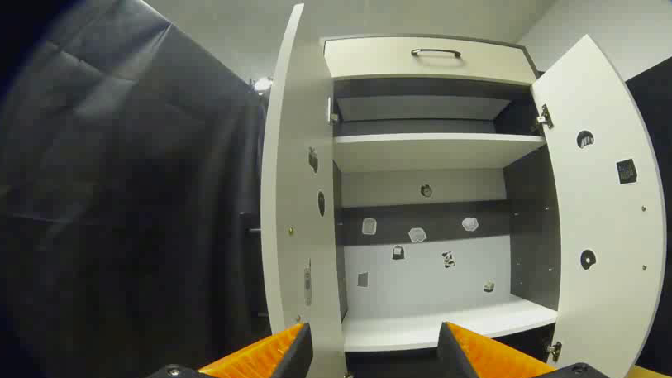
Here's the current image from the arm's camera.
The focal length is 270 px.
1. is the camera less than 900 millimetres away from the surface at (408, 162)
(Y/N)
Y
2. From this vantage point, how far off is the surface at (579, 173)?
Around 31.8 centimetres.
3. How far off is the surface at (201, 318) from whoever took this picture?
It's 60.5 centimetres away.
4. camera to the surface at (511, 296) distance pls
57.1 centimetres.
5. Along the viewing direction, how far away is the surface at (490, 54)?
Looks like 48.2 centimetres.
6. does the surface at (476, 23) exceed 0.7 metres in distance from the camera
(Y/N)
Y
